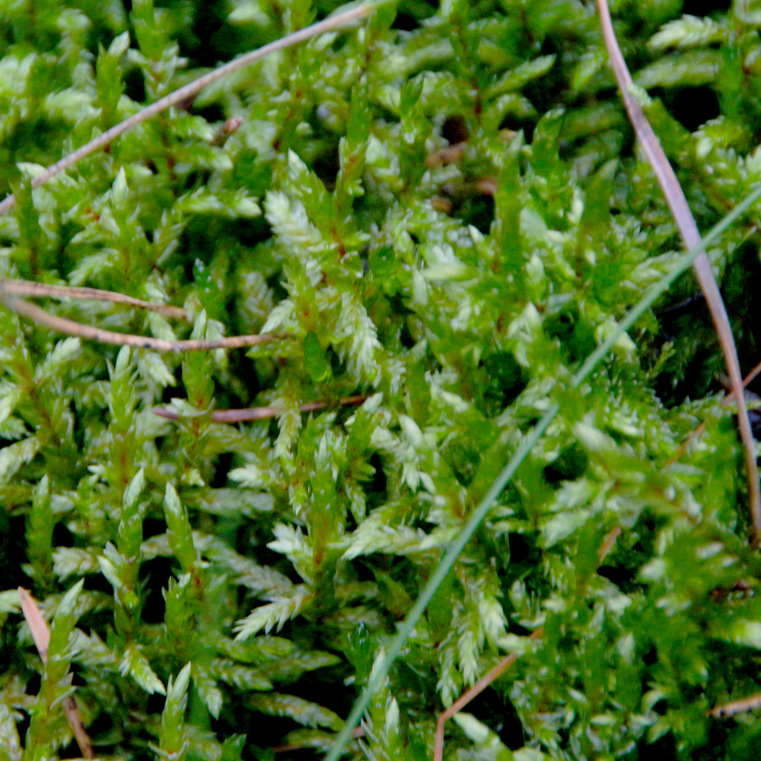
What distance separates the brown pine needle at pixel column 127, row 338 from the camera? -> 14.7 centimetres.
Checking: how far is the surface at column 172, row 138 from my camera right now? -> 16.2 centimetres.
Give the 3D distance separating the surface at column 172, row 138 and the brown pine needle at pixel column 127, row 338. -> 3.4 centimetres.
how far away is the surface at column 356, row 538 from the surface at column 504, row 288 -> 3.8 centimetres.
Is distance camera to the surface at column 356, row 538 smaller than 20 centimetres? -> Yes.
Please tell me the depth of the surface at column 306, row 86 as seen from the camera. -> 16.0 centimetres.
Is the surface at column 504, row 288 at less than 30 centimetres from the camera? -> Yes.
